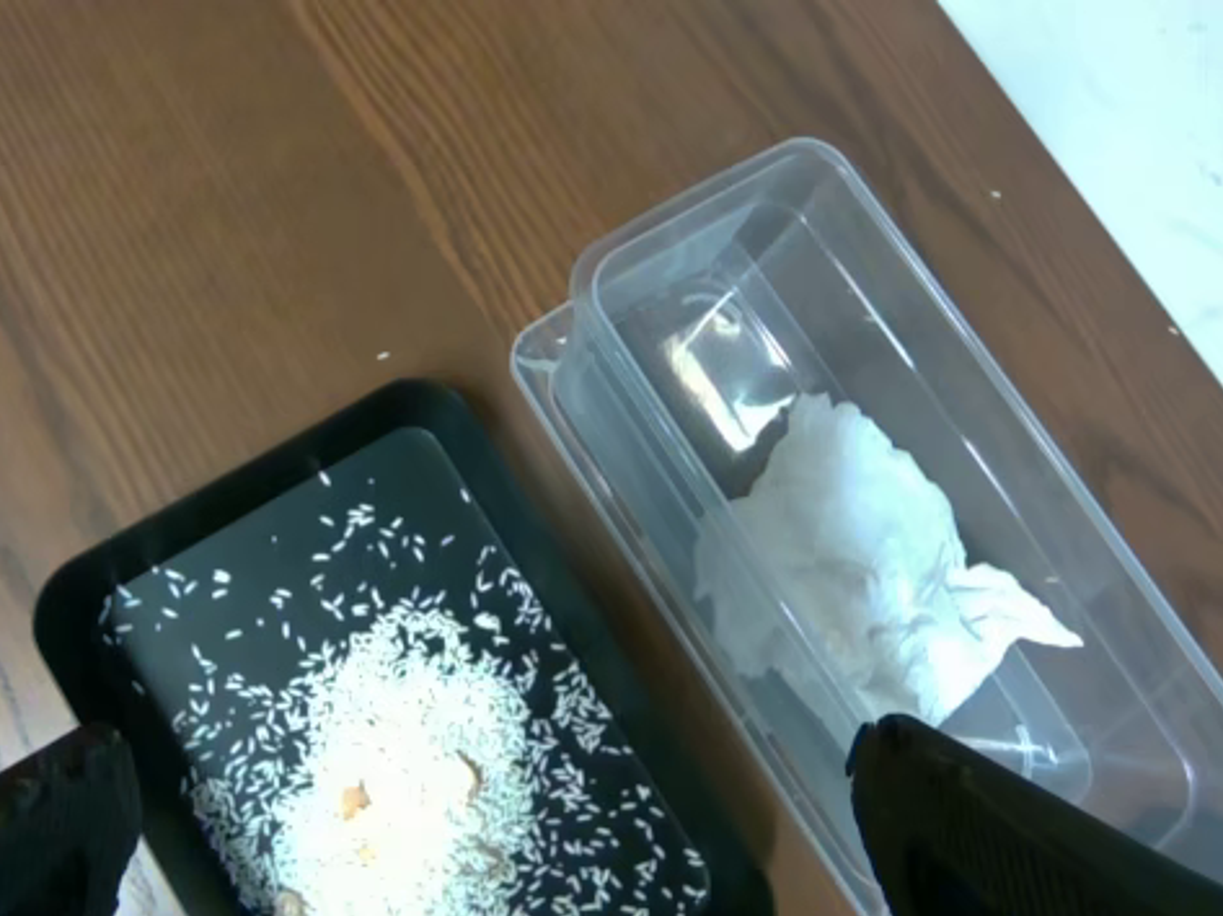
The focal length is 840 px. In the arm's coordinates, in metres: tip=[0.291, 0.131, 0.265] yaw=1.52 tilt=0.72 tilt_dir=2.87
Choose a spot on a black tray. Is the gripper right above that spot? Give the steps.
Black tray: pixel (96, 661)
Spot straight below the gripper: (361, 695)
Error right in the image ≈ -0.106 m
Error up in the image ≈ 0.013 m
Image right, in the arm's axes = (cos(yaw), sin(yaw)) = (cos(1.52), sin(1.52)) = (0.051, 0.999)
Image up, in the arm's axes = (-sin(yaw), cos(yaw)) = (-0.999, 0.051)
Move = error right × image right + error up × image up = -0.106 × (0.051, 0.999) + 0.013 × (-0.999, 0.051) = (-0.018, -0.105) m
Goal = tip + move = (0.291, 0.131) + (-0.018, -0.105) = (0.273, 0.026) m
Distance to move = √((-0.018)² + (-0.105)²) = 0.107 m
Lined up (within 0.02 m)? 0.107 ≥ 0.02, so no
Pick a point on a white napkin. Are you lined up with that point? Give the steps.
White napkin: pixel (916, 617)
Spot straight below the gripper: (361, 695)
Error right in the image ≈ 0.237 m
Error up in the image ≈ 0.036 m
Image right, in the arm's axes = (cos(yaw), sin(yaw)) = (cos(1.52), sin(1.52)) = (0.051, 0.999)
Image up, in the arm's axes = (-sin(yaw), cos(yaw)) = (-0.999, 0.051)
Move = error right × image right + error up × image up = 0.237 × (0.051, 0.999) + 0.036 × (-0.999, 0.051) = (-0.024, 0.239) m
Goal = tip + move = (0.291, 0.131) + (-0.024, 0.239) = (0.267, 0.370) m
Distance to move = √((-0.024)² + 0.239²) = 0.240 m
Lined up (within 0.02 m)? 0.240 ≥ 0.02, so no
